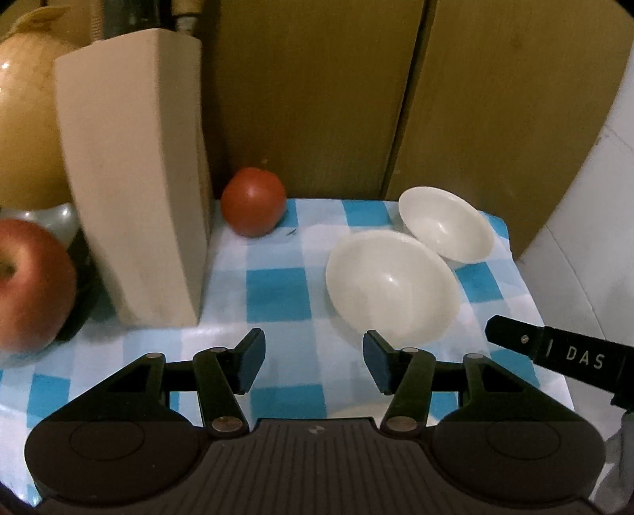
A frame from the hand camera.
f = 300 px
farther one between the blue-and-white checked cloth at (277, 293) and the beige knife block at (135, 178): blue-and-white checked cloth
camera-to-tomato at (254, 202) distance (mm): 266
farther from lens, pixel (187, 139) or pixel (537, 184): pixel (537, 184)
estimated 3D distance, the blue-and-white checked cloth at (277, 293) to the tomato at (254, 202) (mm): 87
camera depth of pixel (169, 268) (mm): 189
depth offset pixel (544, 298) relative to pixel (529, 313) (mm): 180
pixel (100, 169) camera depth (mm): 134
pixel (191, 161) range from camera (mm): 205
